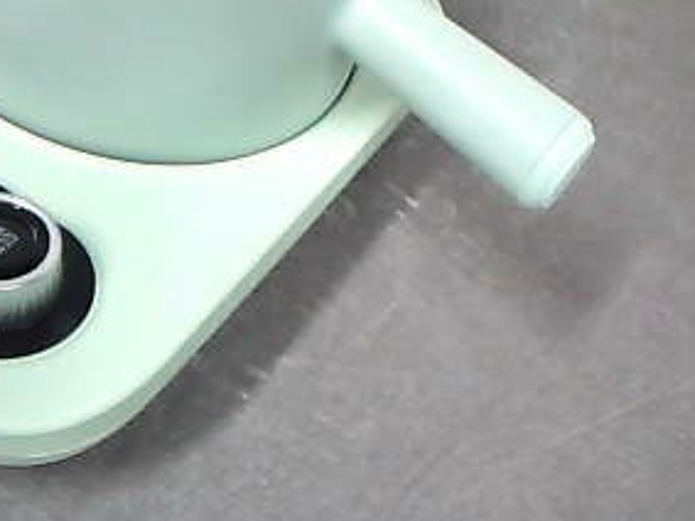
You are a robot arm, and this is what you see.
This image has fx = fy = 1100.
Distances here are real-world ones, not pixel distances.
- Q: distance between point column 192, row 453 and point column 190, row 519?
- 23 mm
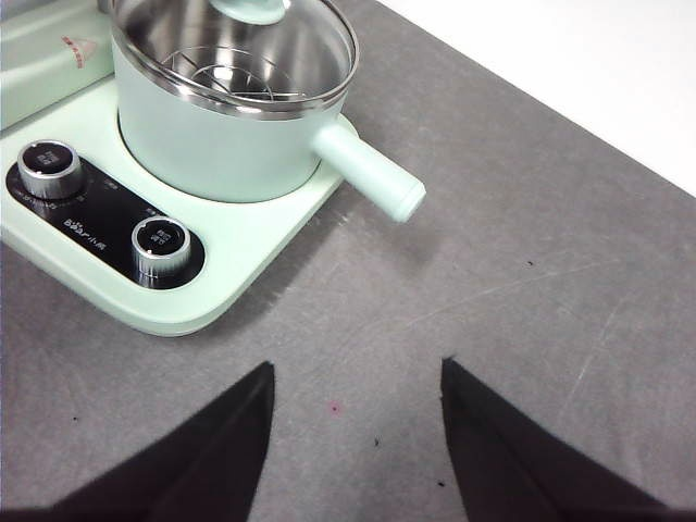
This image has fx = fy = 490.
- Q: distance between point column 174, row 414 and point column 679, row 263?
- 561 mm
